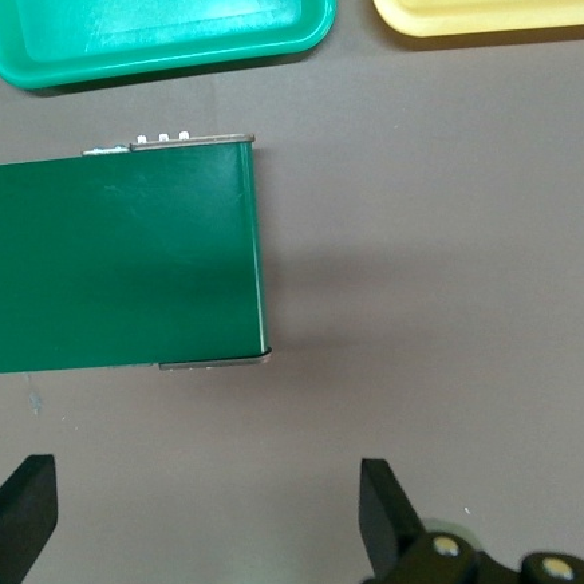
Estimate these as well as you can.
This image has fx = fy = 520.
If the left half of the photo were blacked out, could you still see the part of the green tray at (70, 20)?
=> no
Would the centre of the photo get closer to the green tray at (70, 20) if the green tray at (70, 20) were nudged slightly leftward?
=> no
